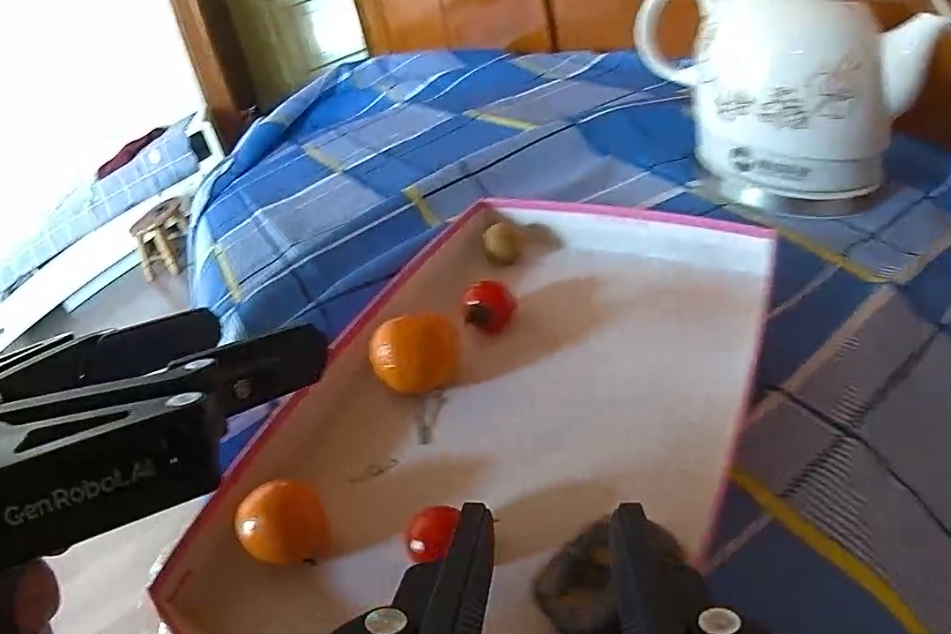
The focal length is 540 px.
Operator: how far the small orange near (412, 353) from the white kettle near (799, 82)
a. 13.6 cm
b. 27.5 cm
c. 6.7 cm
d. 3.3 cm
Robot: b. 27.5 cm
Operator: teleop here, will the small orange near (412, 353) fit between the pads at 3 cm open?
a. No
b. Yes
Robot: a. No
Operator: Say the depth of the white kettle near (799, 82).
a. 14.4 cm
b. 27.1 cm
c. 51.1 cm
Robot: b. 27.1 cm
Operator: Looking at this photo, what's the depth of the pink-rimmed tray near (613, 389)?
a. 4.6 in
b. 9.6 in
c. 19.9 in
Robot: b. 9.6 in
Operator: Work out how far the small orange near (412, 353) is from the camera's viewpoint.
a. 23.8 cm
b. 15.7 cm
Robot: a. 23.8 cm
